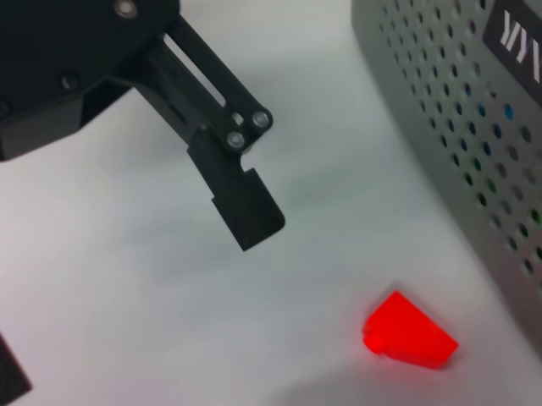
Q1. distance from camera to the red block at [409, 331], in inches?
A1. About 7.9 inches

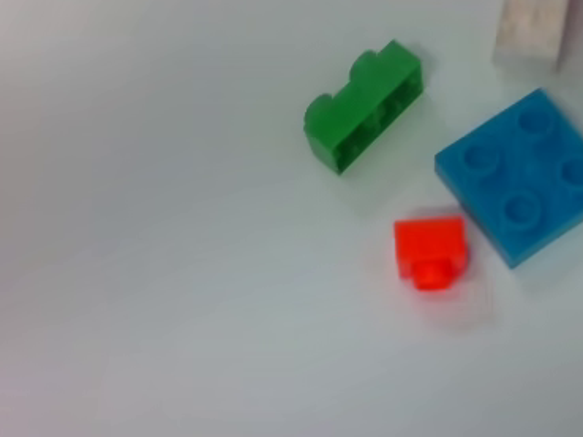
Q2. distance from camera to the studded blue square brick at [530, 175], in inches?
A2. About 8.3 inches

